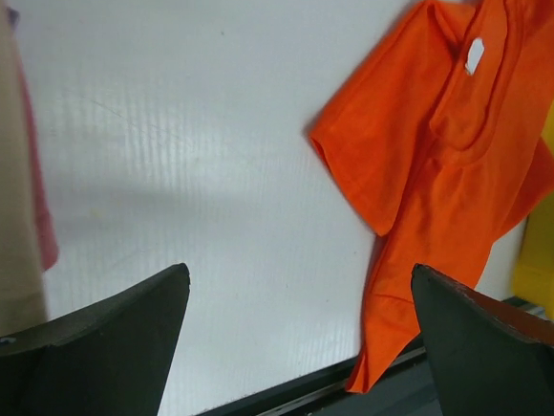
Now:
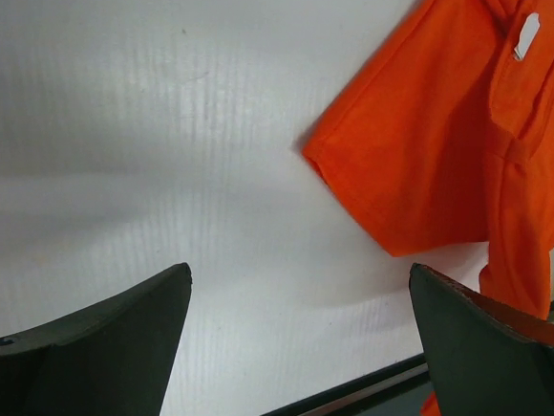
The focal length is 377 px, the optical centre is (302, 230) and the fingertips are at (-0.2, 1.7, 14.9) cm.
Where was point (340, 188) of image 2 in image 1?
[338, 171]
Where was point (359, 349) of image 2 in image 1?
[352, 326]
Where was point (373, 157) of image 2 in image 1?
[363, 147]
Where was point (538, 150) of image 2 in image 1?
[487, 152]
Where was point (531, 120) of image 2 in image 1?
[483, 123]
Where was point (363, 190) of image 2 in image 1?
[355, 175]
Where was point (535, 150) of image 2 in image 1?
[485, 152]
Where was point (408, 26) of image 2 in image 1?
[387, 43]
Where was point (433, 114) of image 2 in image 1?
[407, 115]
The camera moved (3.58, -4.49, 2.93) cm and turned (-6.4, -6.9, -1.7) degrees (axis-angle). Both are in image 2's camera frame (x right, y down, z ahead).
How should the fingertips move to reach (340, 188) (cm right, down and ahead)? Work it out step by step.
Same point in image 1: (338, 171)
Lens distortion: small
Corrected for the turn = (338, 171) rotated by (6.4, 6.9, 1.7) degrees = (389, 127)
Shift in y = 127 - 188 = -61 px
Pixels from centre = 127 - 230 = -103 px
Depth = (focal length * move down - pixels from centre * move ahead) / shift = (377 * (-4.49) - (-103) * 2.93) / (-61) = (-1692.73 - (-301.79)) / (-61) = -1390.94 / (-61) = 22.8 cm
Right of the camera = (x - centre x) * depth / focal length = (340 - 302) * 22.8 / 377 = 2.3 cm
Down from the camera = (y - centre y) * depth / focal length = (188 - 230) * 22.8 / 377 = -2.5 cm
Offset = (right, down, depth) - fingertips = (2.3, -2.5, 22.8) - (-0.2, 1.7, 14.9) = (2.5, -4.2, 7.9) cm
Would closing now pinch that exact spot? no
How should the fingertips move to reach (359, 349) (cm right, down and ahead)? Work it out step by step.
Same point in image 1: (352, 326)
Lens distortion: small
Corrected for the turn = (352, 326) rotated by (6.4, 6.9, 1.7) degrees = (395, 286)
Shift in y = 286 - 349 = -63 px
Pixels from centre = 286 - 230 = 56 px
Depth = (focal length * move down - pixels from centre * move ahead) / shift = (377 * (-4.49) - 56 * 2.93) / (-63) = (-1692.73 - 164.08) / (-63) = -1856.81 / (-63) = 29.5 cm
Right of the camera = (x - centre x) * depth / focal length = (359 - 302) * 29.5 / 377 = 4.5 cm
Down from the camera = (y - centre y) * depth / focal length = (349 - 230) * 29.5 / 377 = 9.3 cm
Offset = (right, down, depth) - fingertips = (4.5, 9.3, 29.5) - (-0.2, 1.7, 14.9) = (4.7, 7.6, 14.6) cm
Would closing now pinch that exact spot? no
